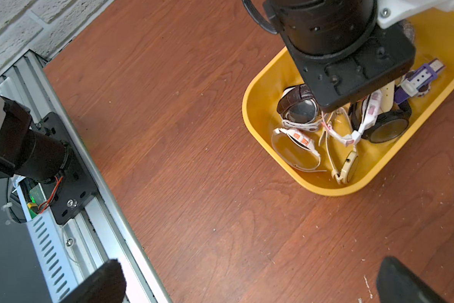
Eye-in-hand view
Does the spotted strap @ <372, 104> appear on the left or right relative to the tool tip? right
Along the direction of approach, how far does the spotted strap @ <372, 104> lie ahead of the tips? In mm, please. 194
